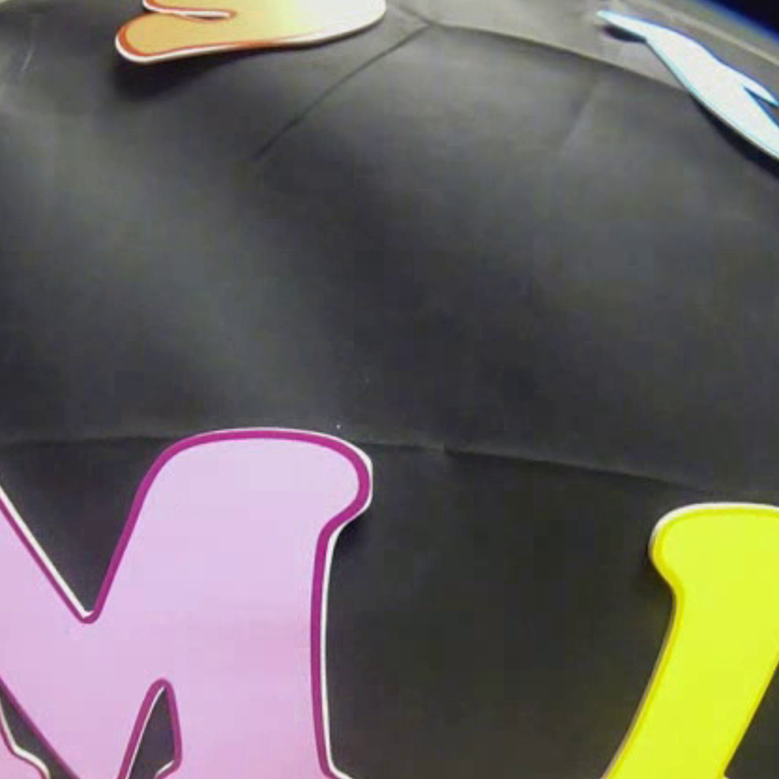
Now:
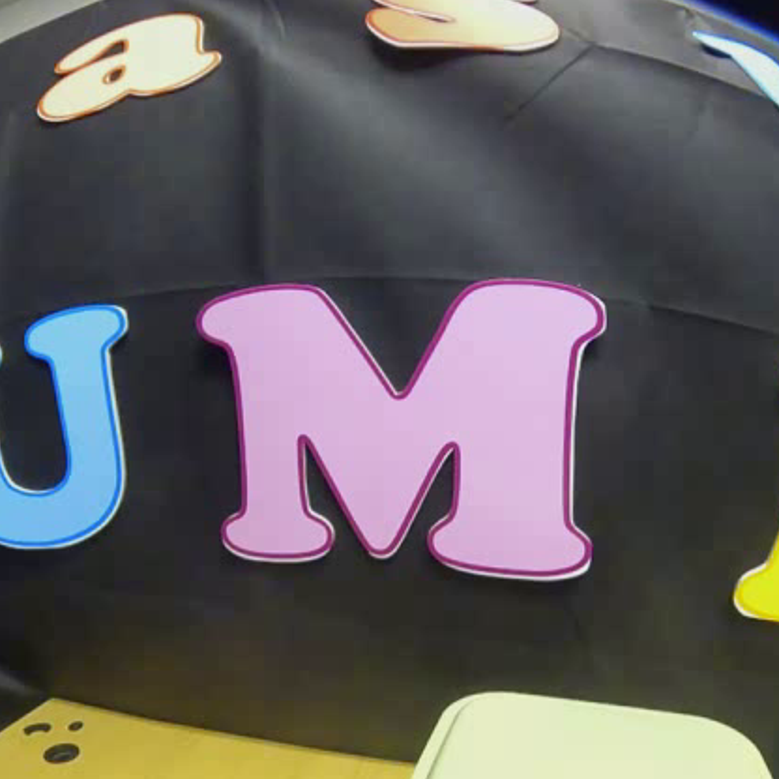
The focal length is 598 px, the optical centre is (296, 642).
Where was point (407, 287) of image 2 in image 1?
[92, 452]
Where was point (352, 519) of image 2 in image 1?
[64, 761]
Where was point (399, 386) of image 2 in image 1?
[87, 604]
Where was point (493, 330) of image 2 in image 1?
[205, 517]
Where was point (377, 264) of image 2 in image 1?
[52, 421]
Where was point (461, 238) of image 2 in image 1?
[169, 365]
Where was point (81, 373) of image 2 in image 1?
out of view
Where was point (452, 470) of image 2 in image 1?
[168, 712]
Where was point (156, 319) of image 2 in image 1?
out of view
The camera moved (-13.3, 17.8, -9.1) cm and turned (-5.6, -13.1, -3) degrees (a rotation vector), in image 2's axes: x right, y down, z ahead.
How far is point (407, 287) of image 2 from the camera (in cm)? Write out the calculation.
In image 1: (92, 452)
Lens distortion: too large to triangulate
Depth ~ 41.2 cm
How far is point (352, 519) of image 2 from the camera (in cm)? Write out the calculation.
In image 1: (64, 761)
Lens distortion: too large to triangulate
Depth ~ 54.3 cm
